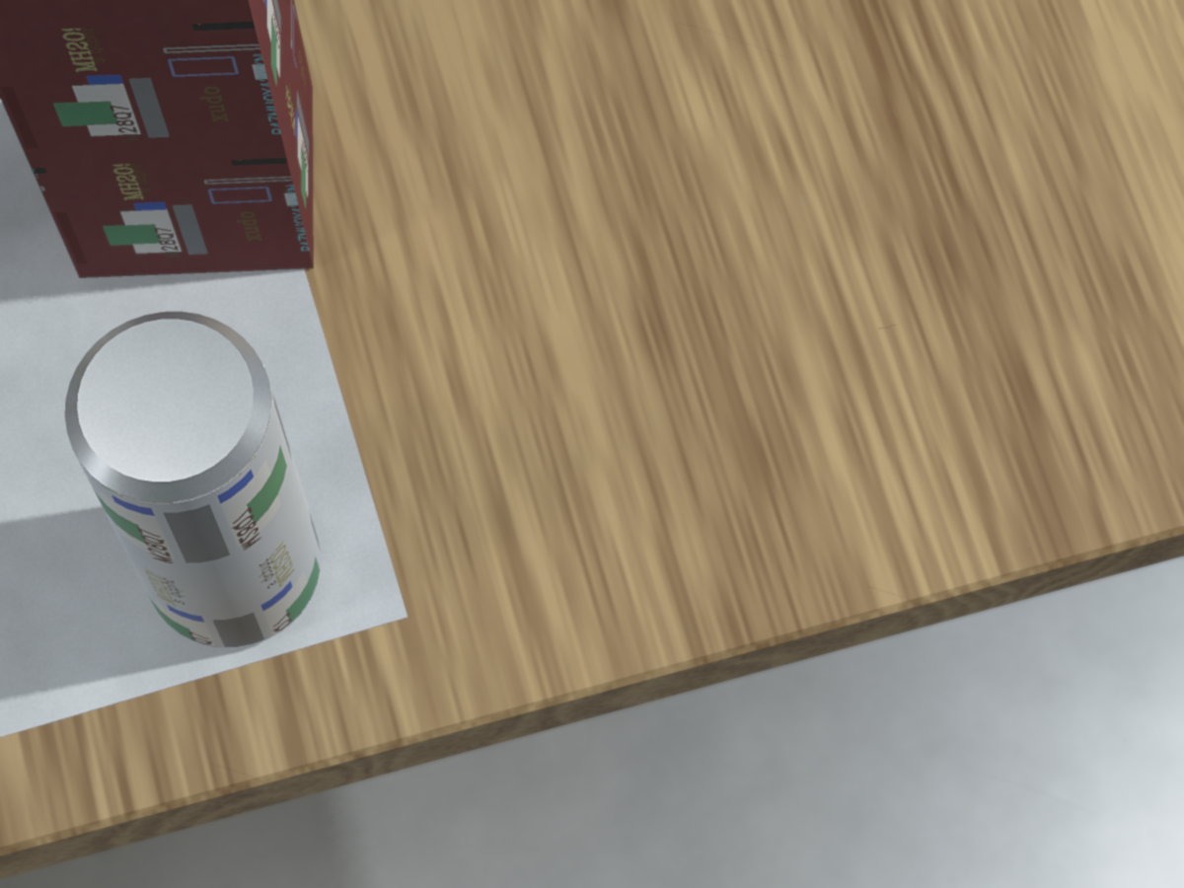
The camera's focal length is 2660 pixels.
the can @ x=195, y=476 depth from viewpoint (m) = 0.672
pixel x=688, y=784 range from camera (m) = 1.547
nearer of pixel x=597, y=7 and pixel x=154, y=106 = pixel x=154, y=106
